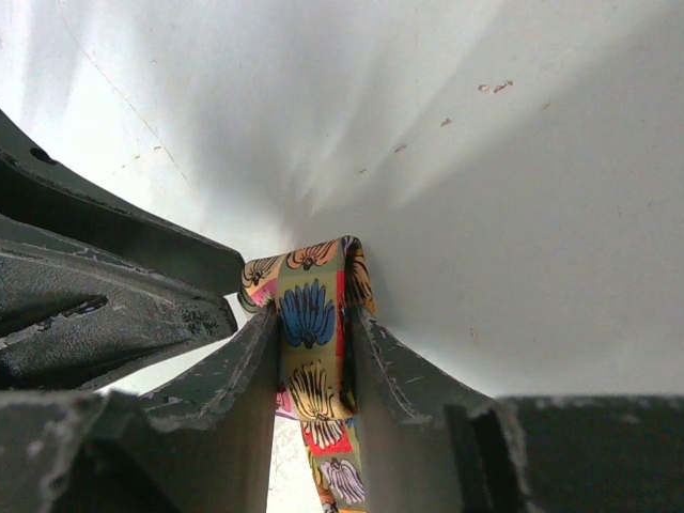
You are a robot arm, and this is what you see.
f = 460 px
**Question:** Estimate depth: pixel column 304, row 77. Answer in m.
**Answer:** 0.152

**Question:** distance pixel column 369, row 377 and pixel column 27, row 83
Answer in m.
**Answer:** 0.320

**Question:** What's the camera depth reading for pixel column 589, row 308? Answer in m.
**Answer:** 0.113

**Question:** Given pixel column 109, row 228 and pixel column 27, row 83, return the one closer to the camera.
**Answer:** pixel column 109, row 228

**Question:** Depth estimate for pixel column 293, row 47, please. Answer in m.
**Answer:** 0.153

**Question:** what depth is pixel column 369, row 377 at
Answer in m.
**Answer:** 0.099

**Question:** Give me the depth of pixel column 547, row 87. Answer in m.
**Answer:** 0.110

